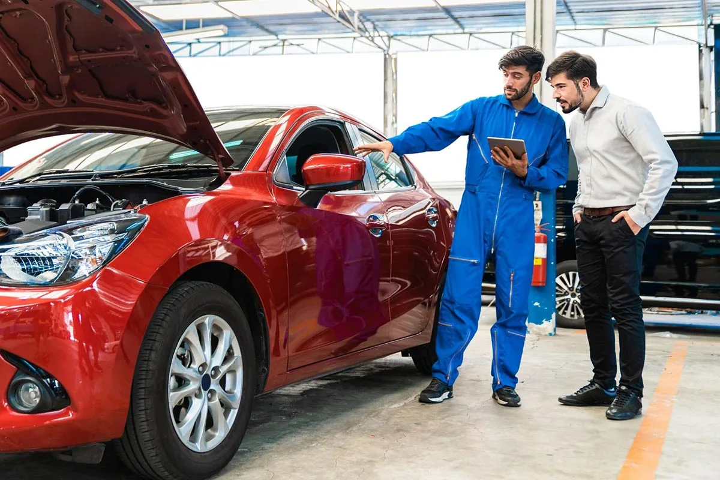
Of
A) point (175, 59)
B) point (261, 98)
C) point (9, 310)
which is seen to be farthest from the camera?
point (261, 98)

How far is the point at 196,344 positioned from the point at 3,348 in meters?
0.61

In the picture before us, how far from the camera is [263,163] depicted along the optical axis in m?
3.14

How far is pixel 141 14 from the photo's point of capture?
242 cm

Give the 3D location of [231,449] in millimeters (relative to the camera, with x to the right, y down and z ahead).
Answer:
(-454, 737, 2781)

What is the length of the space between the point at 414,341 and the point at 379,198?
85cm

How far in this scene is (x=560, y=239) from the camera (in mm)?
7270

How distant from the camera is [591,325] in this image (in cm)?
409

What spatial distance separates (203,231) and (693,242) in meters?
5.23

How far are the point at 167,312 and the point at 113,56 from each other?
905 mm

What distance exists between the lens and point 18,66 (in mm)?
2861

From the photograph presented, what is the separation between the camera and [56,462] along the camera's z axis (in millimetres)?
2945

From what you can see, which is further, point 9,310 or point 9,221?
point 9,221

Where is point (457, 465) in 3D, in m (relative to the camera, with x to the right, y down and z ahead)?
(0.37, 0.85, 2.98)

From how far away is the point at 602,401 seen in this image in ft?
13.4

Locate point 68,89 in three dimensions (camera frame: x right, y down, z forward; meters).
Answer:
(-1.10, -0.57, 2.98)

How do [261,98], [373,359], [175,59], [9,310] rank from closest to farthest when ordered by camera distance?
[9,310] → [175,59] → [373,359] → [261,98]

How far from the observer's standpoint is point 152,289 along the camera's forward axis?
93.6 inches

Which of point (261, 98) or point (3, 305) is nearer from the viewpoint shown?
point (3, 305)

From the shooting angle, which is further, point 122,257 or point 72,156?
point 72,156

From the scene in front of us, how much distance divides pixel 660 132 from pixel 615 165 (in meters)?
0.25

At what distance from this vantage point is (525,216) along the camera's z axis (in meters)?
4.04

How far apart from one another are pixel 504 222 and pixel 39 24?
2.35 metres
